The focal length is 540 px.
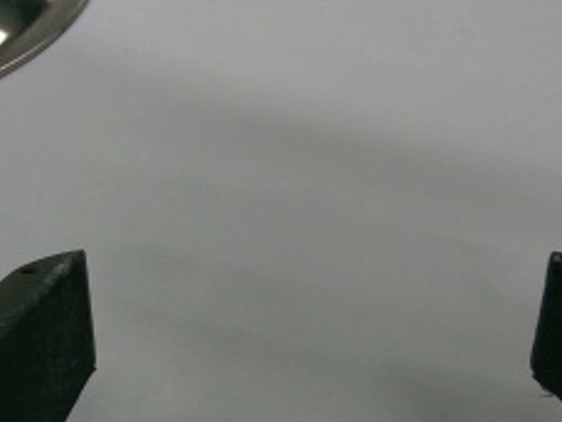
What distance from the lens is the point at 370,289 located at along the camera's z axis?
0.13m

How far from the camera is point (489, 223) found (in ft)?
0.46

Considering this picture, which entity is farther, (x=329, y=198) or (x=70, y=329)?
(x=329, y=198)

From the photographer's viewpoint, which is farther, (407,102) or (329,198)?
(407,102)

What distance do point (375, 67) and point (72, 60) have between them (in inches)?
3.74

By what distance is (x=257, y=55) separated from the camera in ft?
0.57

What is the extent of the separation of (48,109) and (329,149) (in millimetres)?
82

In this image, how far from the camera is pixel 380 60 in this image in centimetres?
17.5

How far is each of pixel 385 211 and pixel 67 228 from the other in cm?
8.1

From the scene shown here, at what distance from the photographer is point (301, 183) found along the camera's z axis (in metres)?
0.14

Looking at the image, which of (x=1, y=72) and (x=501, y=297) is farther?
(x=1, y=72)

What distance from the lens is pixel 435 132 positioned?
0.518 ft

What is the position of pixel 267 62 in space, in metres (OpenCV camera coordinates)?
(-0.004, -0.046, 0.171)

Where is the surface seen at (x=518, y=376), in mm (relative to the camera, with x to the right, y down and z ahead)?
(52, 36, 117)

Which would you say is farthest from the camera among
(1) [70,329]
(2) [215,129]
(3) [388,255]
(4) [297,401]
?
(2) [215,129]

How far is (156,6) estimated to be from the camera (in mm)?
185

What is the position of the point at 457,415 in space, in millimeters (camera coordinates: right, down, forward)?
(37, 43, 111)

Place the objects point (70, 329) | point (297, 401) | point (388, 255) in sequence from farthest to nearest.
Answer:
point (388, 255), point (297, 401), point (70, 329)

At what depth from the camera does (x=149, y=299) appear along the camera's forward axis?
0.402 feet

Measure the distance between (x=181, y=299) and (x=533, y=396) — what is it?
3.17 inches

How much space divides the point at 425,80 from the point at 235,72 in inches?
2.32

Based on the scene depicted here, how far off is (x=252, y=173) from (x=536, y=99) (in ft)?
0.30

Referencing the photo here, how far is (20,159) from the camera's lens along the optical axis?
144 mm
